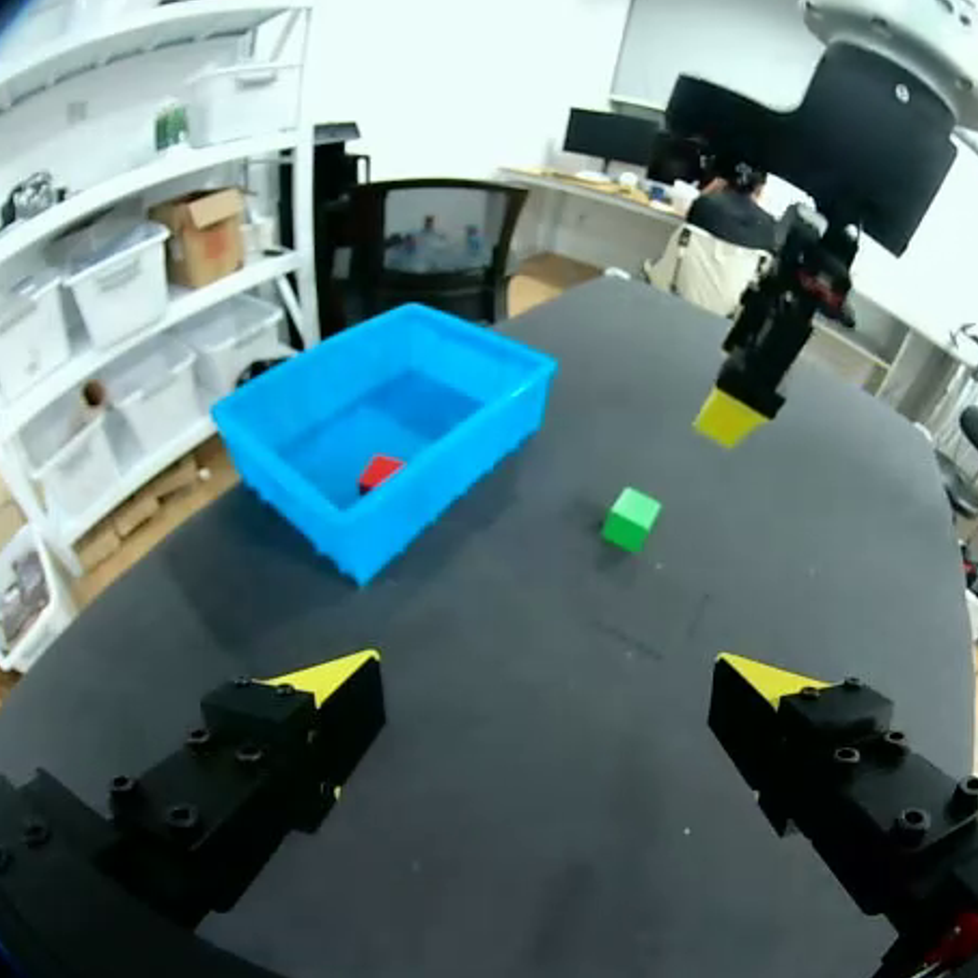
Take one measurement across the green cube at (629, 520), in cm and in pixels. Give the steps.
Physical size ≈ 4.1 cm
Edges: (618, 543), (644, 493)
Size in the image = √((644 - 618)² + (543 - 493)²) = 56 px
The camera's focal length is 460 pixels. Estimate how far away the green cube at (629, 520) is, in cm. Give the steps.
Distance from the camera = focal length × physical size / size in the image = 460 × 4.1 / 56 = 33.7 cm
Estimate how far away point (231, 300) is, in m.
1.211
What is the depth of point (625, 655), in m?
0.268
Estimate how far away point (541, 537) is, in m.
0.324
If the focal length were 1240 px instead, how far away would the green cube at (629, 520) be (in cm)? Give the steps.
Distance from the camera = focal length × physical size / size in the image = 1240 × 4.1 / 56 = 90.8 cm
